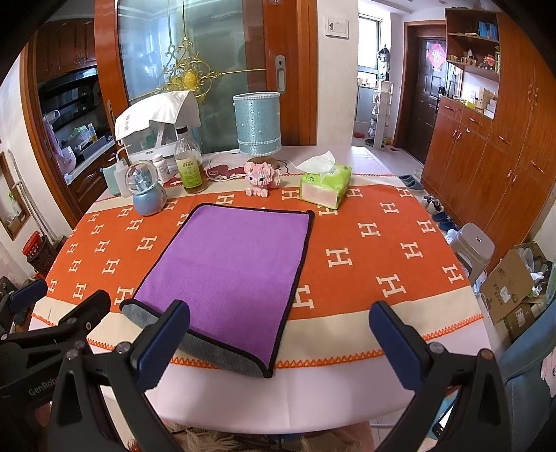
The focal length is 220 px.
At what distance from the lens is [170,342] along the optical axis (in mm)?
84

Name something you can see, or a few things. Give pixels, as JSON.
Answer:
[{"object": "grey stool", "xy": [474, 246]}]

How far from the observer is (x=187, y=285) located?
35.3 centimetres

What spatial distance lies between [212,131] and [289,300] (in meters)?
0.78

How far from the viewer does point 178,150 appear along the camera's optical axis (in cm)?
50.3

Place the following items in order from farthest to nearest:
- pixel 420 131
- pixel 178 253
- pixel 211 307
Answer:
pixel 420 131, pixel 178 253, pixel 211 307

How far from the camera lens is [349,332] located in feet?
0.93

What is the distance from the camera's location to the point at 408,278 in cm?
34.4

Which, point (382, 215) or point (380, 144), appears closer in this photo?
point (382, 215)

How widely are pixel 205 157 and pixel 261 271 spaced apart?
2.006ft

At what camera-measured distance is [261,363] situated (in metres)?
0.24

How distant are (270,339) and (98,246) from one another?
21.01 inches

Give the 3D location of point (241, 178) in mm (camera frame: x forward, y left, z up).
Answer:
(635, 110, 145)

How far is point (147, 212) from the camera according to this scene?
51.0 cm

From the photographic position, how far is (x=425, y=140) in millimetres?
2301

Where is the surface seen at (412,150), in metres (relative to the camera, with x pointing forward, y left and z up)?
(2.637, -2.034, 1.184)

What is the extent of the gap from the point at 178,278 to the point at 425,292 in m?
0.47
